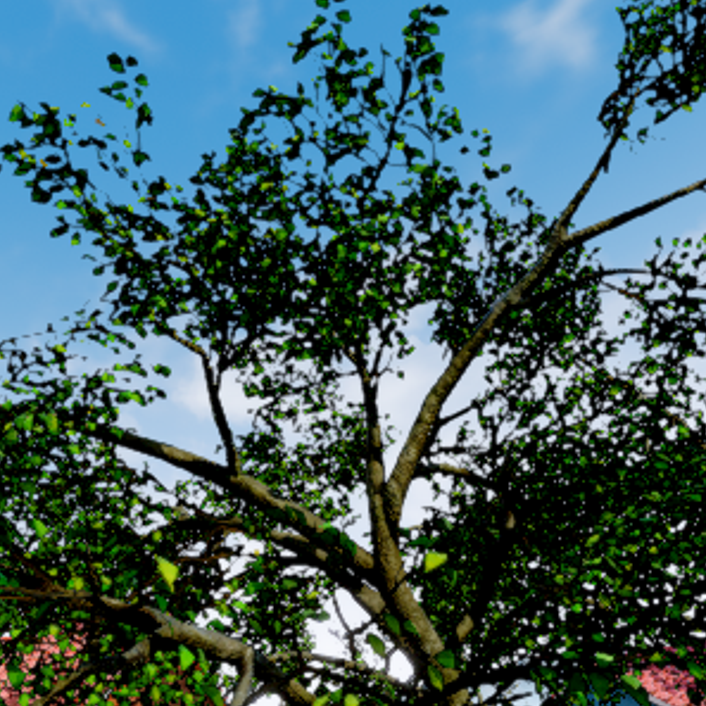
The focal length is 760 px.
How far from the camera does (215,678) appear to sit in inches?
274

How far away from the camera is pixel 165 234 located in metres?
7.44

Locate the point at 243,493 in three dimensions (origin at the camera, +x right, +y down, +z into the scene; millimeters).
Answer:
(-1428, 1791, 9469)

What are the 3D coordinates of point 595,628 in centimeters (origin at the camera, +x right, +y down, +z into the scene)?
(214, 250, 699)

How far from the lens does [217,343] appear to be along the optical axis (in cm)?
781

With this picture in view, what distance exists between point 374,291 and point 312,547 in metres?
4.75

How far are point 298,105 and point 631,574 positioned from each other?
4.66 metres

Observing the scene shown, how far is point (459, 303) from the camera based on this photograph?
1763 centimetres

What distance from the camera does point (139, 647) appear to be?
4070mm

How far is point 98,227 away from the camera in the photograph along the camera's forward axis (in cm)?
652

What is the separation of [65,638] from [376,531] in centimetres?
417

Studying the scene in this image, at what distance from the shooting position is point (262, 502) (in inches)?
369

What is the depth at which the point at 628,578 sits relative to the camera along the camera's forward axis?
5.99 meters

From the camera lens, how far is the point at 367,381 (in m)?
10.2

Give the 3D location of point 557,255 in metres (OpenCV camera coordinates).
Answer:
(2.42, -1.16, 9.57)
